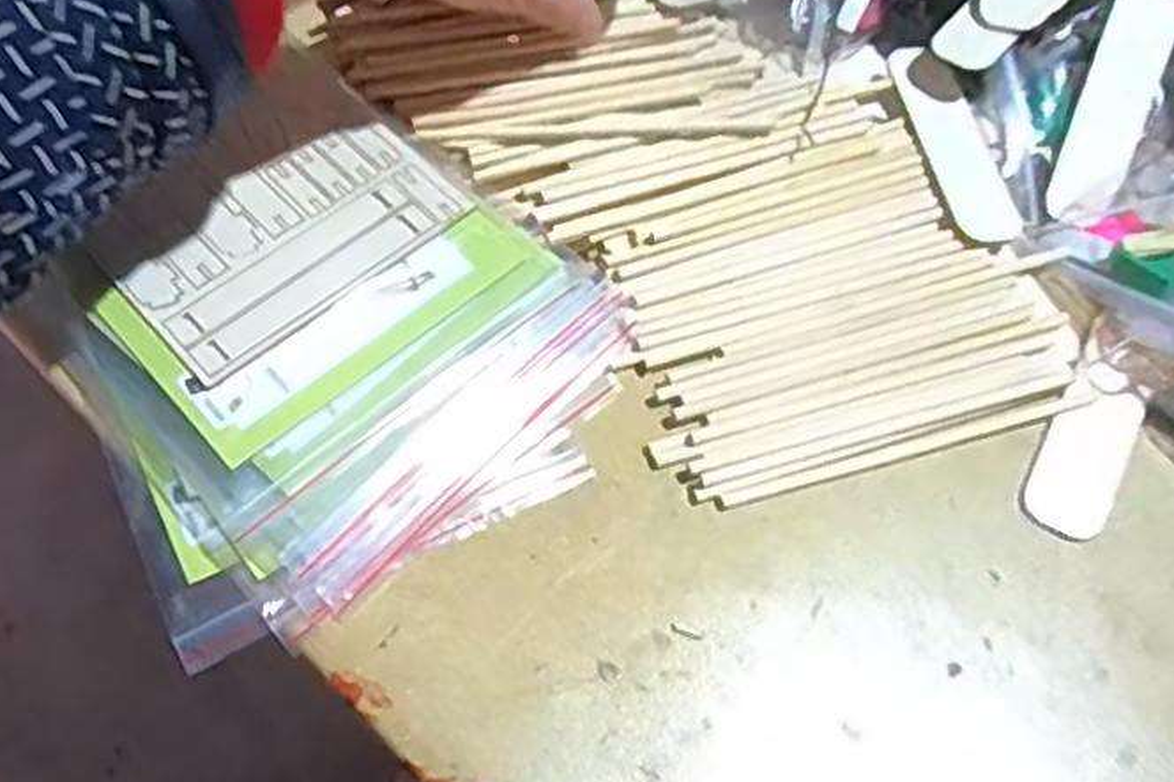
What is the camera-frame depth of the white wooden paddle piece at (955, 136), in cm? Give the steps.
Edges: (908, 49), (998, 248)
True size parallel to the image plane ≈ 9.4 cm
Apparent size = √((998 − 908)² + (248 − 49)²) = 218 px
Focal length ≈ 1000 px
Depth = focal length × true size ÷ apparent size = 1000 × 9.4 ÷ 218 = 43.1 cm
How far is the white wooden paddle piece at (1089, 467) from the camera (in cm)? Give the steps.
Edges: (1119, 393), (1065, 541)
True size parallel to the image plane ≈ 5.8 cm
Apparent size = √((1119 − 1065)² + (541 − 393)²) = 158 px
Depth = focal length × true size ÷ apparent size = 1000 × 5.8 ÷ 158 = 36.7 cm
